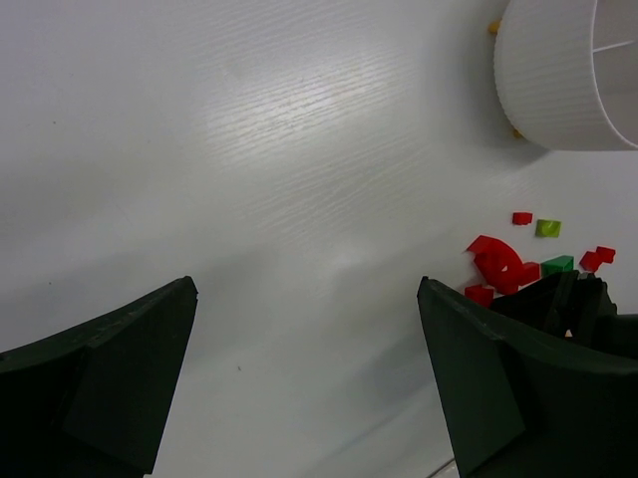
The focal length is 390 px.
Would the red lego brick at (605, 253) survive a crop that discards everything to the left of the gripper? yes
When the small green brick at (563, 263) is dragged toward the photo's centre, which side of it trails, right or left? right
